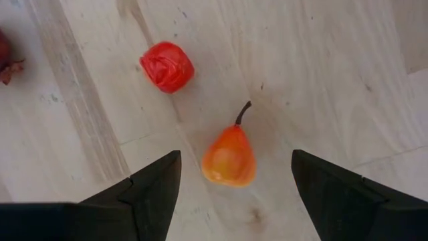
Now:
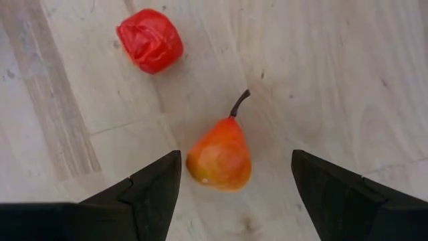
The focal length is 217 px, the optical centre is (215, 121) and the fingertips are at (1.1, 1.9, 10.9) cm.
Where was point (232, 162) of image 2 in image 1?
[238, 162]
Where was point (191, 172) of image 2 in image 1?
[206, 171]
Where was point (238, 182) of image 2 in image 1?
[245, 179]
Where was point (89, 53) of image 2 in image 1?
[116, 77]
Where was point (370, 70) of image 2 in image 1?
[355, 77]
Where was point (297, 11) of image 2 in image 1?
[288, 30]
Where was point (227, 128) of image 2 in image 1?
[233, 134]
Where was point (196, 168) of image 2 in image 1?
[209, 168]
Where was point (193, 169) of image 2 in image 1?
[207, 169]
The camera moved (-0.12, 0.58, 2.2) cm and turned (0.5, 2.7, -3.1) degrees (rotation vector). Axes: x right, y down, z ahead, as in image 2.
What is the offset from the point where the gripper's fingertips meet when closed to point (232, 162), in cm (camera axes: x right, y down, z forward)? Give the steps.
Match in image 1: (238, 162)
Lens distortion: small
Without the rotation = (238, 162) rotated by (-0.5, -2.7, 3.1) degrees = (225, 165)
Shift in x = 225 - 232 = -7 px, too small to triangulate
Estimated depth: about 10.1 cm
Right of the camera = (x - centre x) * depth / focal length = (232 - 215) * 10.1 / 217 = 0.8 cm
Down from the camera = (y - centre y) * depth / focal length = (162 - 121) * 10.1 / 217 = 1.9 cm
From the fingertips = (right, down, depth) - fingertips = (0.8, 1.9, 10.1) - (1.1, 1.9, 10.9) = (-0.3, 0.0, -0.8) cm
If I closed now, would that point be between the fingertips? yes
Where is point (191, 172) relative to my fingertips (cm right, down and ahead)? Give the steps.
Match in image 1: (206, 171)
Lens distortion: small
Without the rotation = (206, 171) rotated by (-0.5, -2.7, 3.1) degrees = (193, 172)
Shift in x = 193 - 191 = 2 px, too small to triangulate
Estimated depth: about 10.7 cm
Right of the camera = (x - centre x) * depth / focal length = (191 - 215) * 10.7 / 217 = -1.2 cm
Down from the camera = (y - centre y) * depth / focal length = (172 - 121) * 10.7 / 217 = 2.5 cm
From the fingertips = (right, down, depth) - fingertips = (-1.2, 2.5, 10.7) - (1.1, 1.9, 10.9) = (-2.3, 0.6, -0.2) cm
If I closed now, would that point be between the fingertips? maybe
